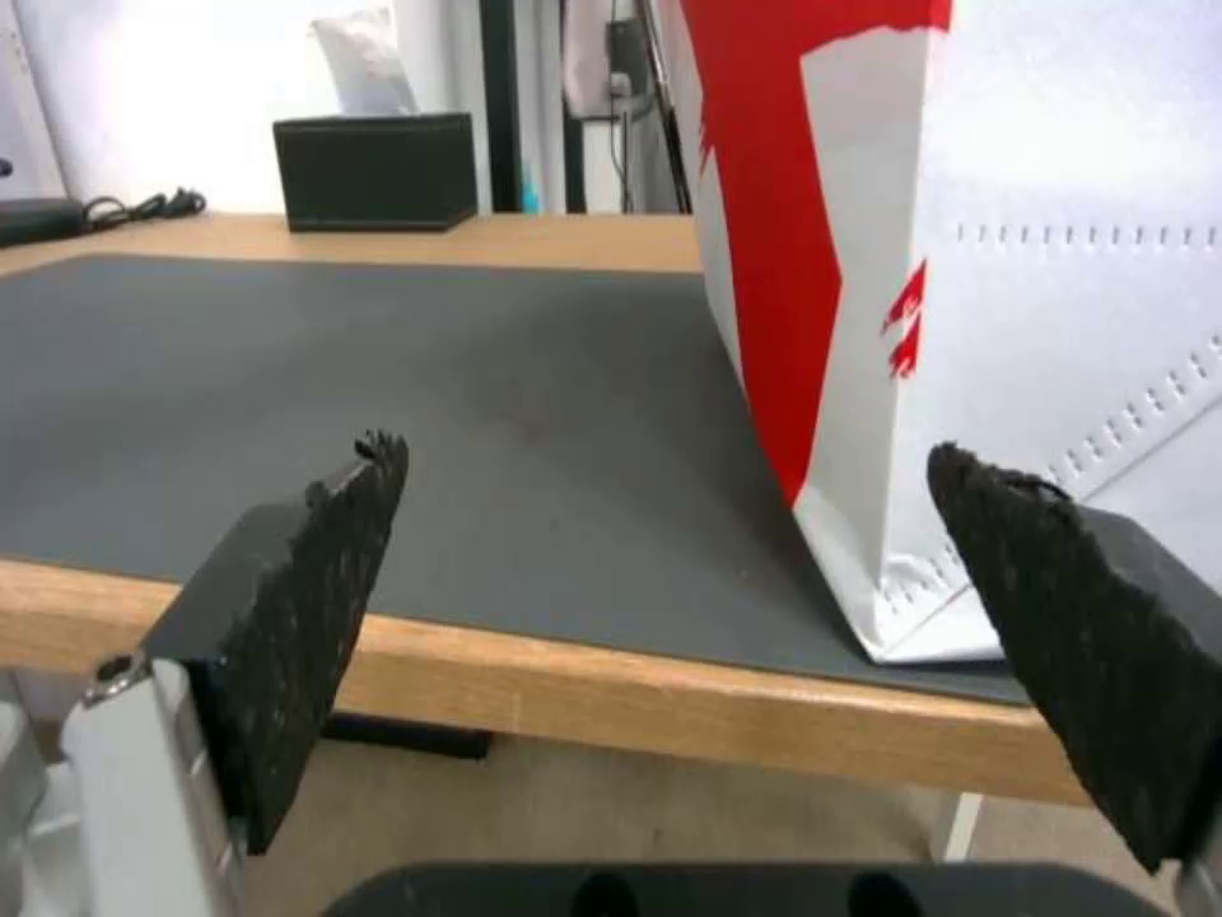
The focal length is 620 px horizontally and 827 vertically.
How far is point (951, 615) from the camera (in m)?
0.194
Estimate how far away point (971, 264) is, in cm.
16.4
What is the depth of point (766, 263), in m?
0.207
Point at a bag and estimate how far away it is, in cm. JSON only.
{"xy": [961, 199], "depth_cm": 15.9}
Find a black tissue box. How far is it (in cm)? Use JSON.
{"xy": [354, 173], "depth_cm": 71.2}
